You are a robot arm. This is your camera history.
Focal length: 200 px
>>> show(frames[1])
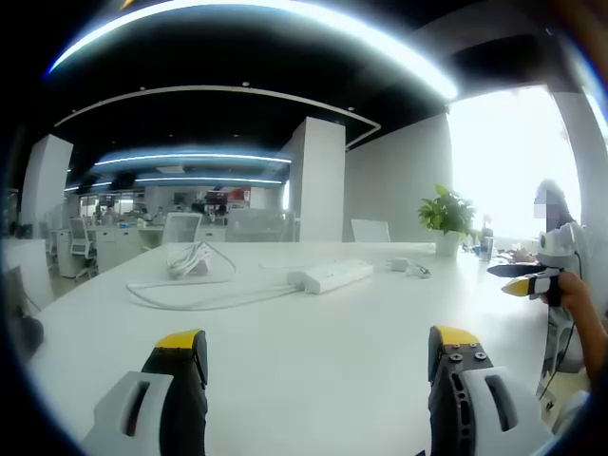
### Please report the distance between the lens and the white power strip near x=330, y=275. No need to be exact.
36 centimetres

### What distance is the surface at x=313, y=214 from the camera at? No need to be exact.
288 centimetres

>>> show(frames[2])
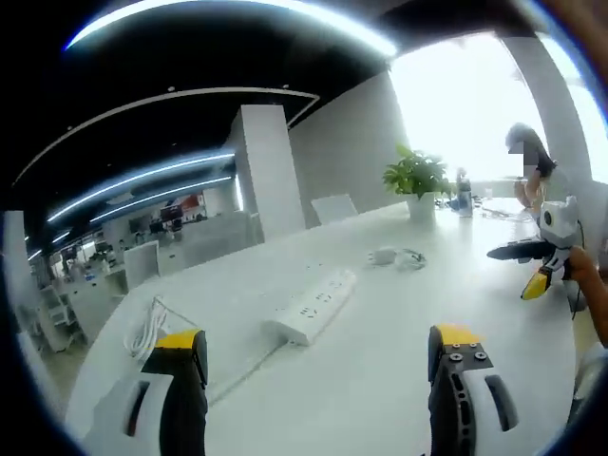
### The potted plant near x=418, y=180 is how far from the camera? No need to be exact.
75 centimetres

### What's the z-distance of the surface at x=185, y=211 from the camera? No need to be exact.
377 centimetres

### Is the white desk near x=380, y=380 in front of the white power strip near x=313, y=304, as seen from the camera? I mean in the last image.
Yes

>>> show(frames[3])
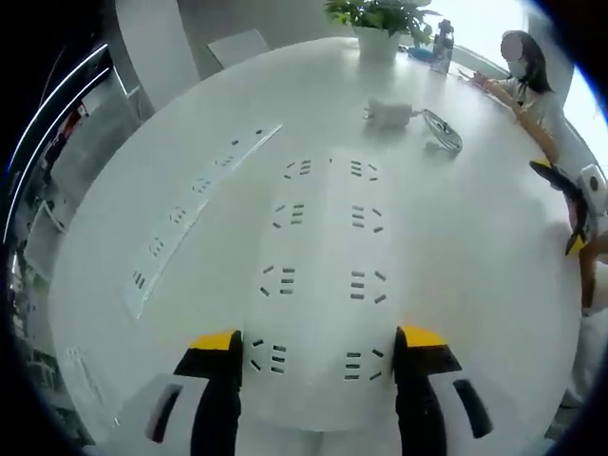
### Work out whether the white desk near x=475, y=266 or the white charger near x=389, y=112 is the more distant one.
The white charger

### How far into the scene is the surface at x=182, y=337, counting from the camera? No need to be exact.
12 centimetres

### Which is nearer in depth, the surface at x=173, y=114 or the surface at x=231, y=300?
The surface at x=231, y=300

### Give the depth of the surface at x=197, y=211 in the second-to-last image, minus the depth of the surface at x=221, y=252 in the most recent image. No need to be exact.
376 centimetres

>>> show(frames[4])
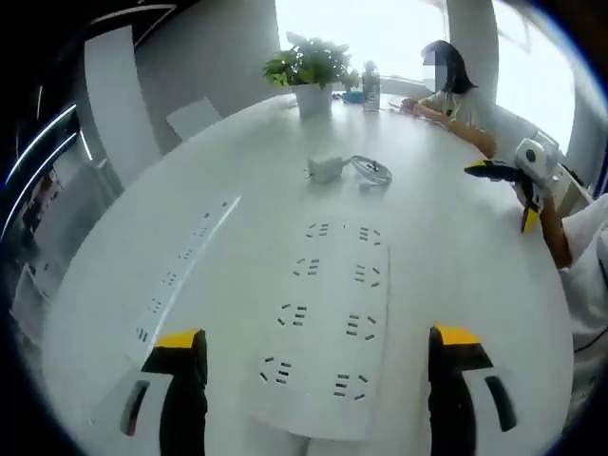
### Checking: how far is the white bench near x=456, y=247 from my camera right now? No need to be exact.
20 centimetres

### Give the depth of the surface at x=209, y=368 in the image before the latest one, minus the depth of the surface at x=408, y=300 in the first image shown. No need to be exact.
-25 centimetres

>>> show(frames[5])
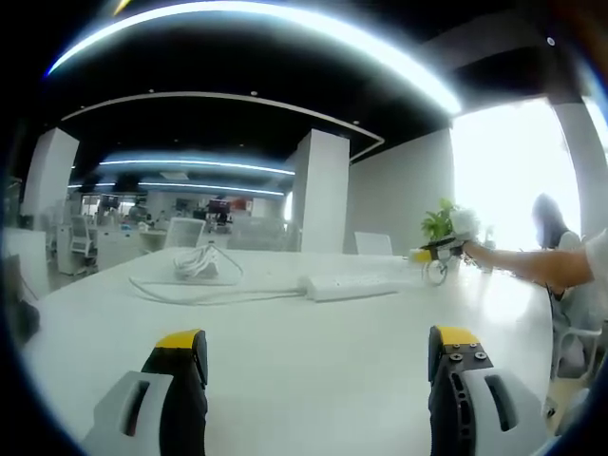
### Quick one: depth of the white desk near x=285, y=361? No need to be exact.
16 centimetres

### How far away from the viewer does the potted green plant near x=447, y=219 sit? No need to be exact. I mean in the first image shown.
78 centimetres

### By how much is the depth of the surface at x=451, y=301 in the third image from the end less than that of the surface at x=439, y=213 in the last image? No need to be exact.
77 centimetres

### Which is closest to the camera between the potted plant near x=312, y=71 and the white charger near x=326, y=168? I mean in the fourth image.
The white charger

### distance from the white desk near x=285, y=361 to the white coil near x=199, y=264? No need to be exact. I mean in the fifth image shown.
30 centimetres

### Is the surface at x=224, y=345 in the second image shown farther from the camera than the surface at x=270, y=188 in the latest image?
No

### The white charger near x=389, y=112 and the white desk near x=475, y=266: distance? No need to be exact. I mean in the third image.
20 centimetres

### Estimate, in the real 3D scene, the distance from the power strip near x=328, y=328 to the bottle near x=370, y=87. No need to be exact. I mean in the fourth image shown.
82 centimetres

